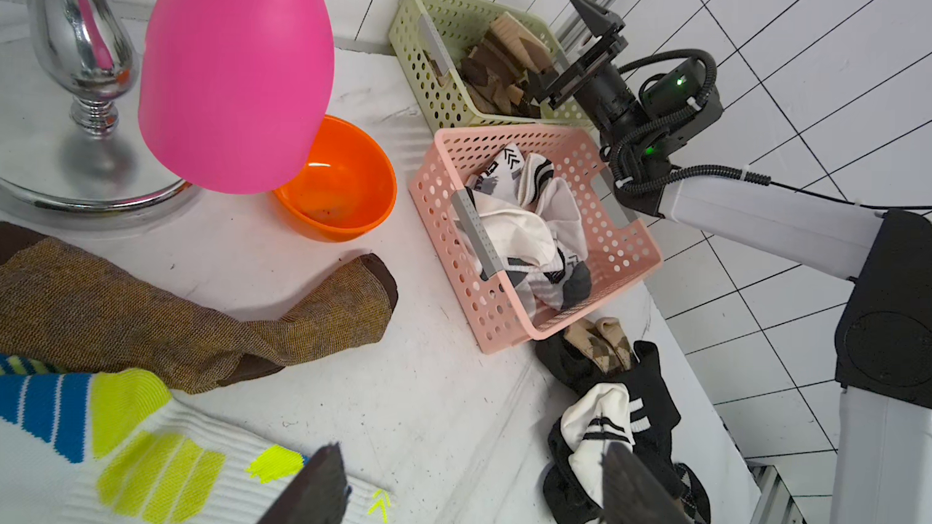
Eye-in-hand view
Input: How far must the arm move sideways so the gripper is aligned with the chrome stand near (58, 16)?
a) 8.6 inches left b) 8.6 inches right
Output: a
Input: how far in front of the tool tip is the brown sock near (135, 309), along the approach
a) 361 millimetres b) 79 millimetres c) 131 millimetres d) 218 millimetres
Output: c
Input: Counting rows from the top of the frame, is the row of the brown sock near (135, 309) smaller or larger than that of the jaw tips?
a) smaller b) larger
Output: a
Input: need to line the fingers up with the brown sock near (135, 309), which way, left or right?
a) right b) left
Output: b
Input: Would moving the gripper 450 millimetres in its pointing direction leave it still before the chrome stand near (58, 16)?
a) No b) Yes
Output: a
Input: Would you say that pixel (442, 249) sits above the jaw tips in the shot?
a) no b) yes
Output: b
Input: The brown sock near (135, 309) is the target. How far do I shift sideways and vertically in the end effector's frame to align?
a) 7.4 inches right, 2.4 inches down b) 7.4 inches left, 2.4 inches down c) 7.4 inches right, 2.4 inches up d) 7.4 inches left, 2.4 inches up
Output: b
